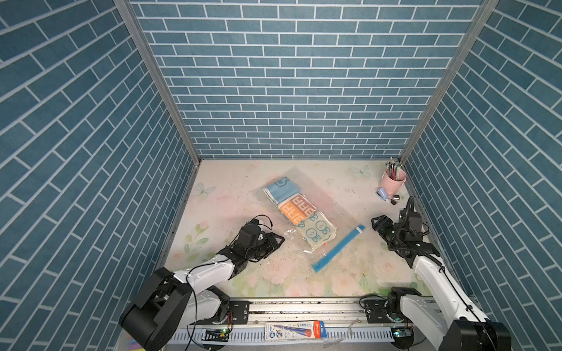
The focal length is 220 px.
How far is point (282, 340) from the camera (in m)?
0.70
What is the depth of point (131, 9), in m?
0.72
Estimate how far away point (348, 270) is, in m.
0.85
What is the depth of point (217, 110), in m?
1.03
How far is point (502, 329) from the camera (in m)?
0.40
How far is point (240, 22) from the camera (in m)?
0.76
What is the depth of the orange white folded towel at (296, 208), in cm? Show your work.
Actual span: about 14.6 cm
Endpoints: (284, 217), (309, 199)
Span in pixels = sqrt((309 - 284)^2 + (217 - 199)^2) = 31 px
Depth = focal length * actual span / span in pixels = 220 * 14.6 / 31 = 103.6 cm
